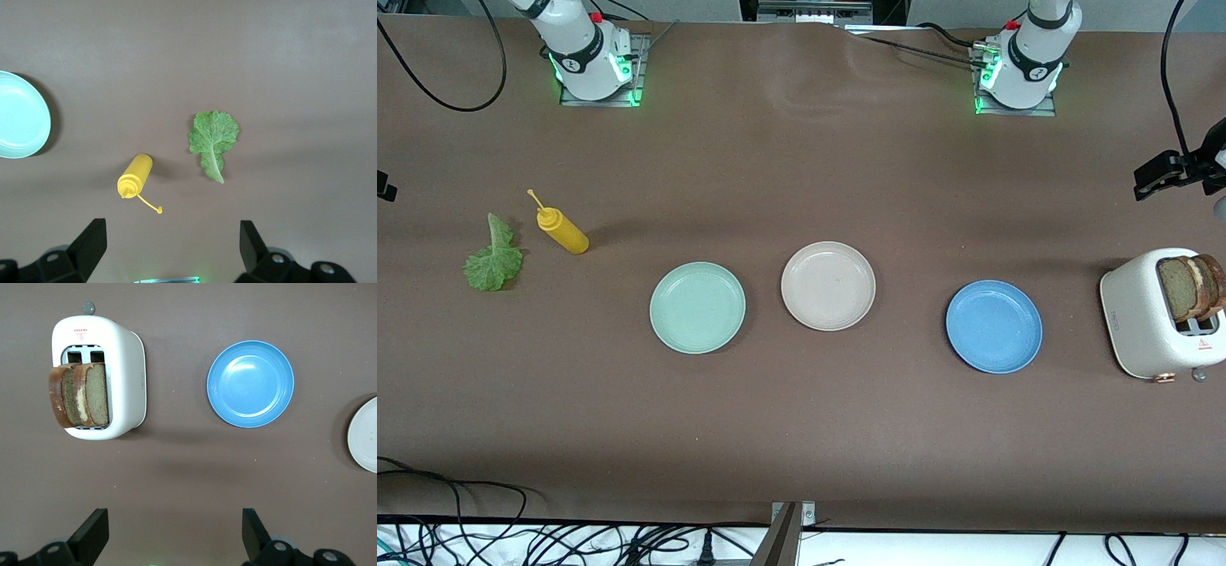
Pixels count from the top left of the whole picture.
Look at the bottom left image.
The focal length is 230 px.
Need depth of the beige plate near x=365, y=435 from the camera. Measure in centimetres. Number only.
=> 54.5
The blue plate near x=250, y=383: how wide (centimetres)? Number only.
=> 19.9
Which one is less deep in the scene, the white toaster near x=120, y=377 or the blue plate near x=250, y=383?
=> white toaster
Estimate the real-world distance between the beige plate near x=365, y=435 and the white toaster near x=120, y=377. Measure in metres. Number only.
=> 0.575
